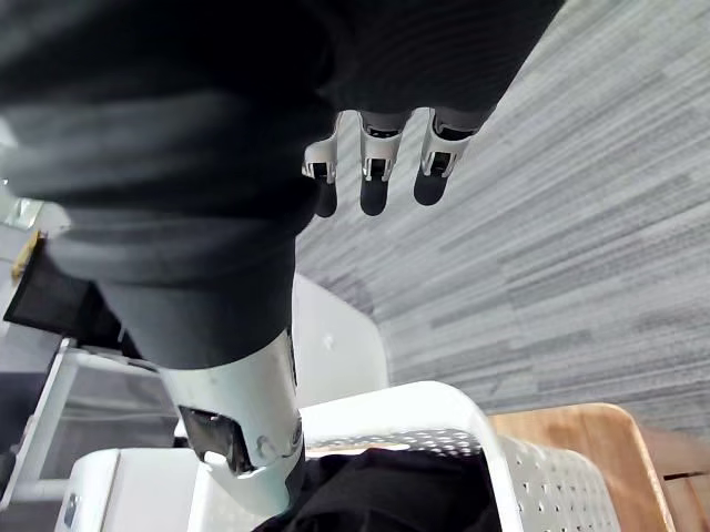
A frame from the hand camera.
Question: At what distance from the camera does the surface at x=439, y=392 appear in cm? No need to be exact. Tell me briefly.
Answer: Depth: 19 cm.

Question: Estimate the distance from the camera to the surface at x=351, y=269. Answer in cm. No need to be exact. Tell me briefly.
Answer: It's 116 cm away.

Question: Camera distance of the surface at x=194, y=440 in cm? No need to be exact. Tell me briefly.
Answer: 7 cm.

Question: Estimate the distance from the camera to the surface at x=128, y=282. Answer in cm. No need to be exact. Tell me briefly.
Answer: Approximately 5 cm.

Question: Would you say the surface at x=124, y=287 is behind the surface at x=498, y=253, depth-wise, from the camera's view? Reply YES or NO.
Answer: NO

Question: Distance from camera to the surface at x=389, y=305: does it exceed 44 cm? Reply YES or NO.
Answer: YES

